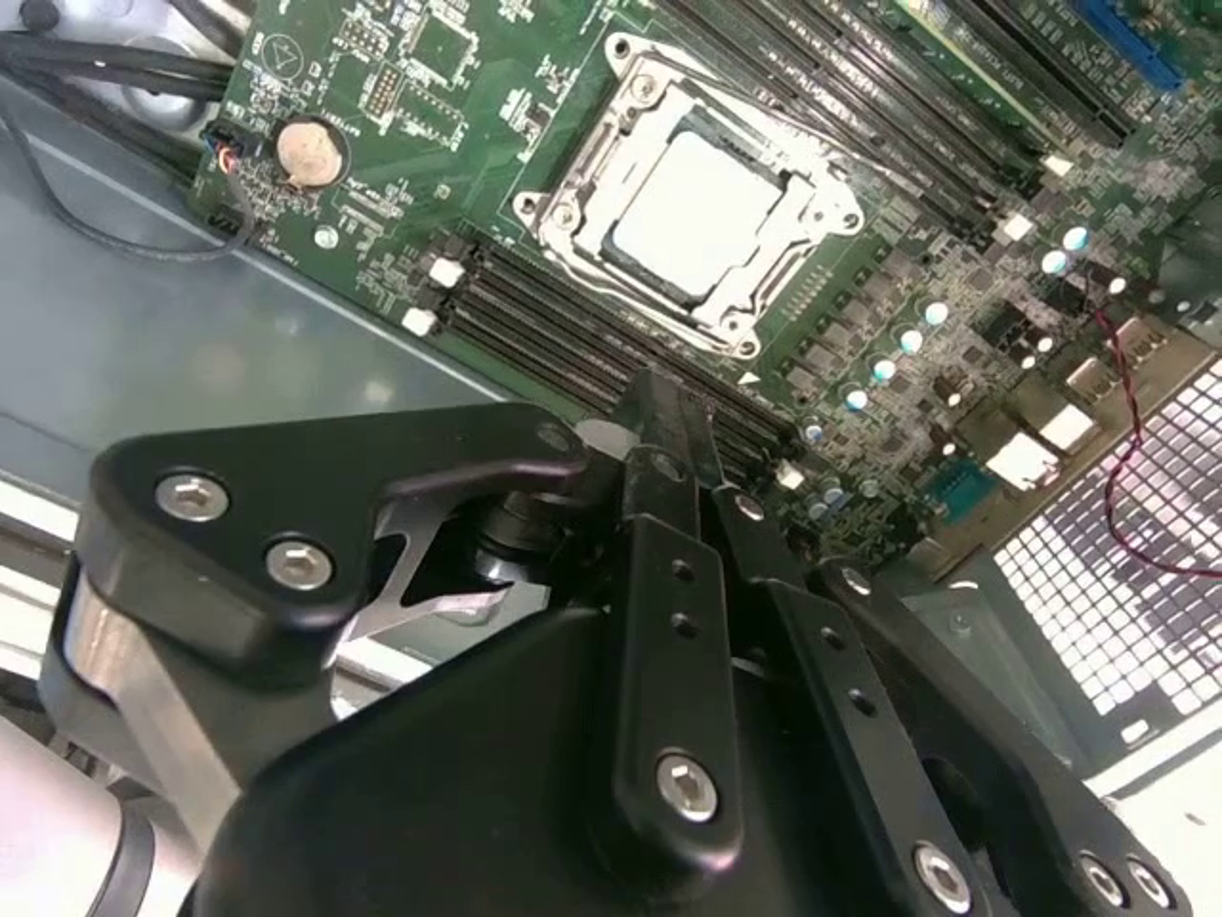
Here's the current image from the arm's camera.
For the cpu located at x=697, y=209, the width is 4 cm.
From the cpu located at x=697, y=209 to the green board located at x=411, y=106 it is 10 cm.
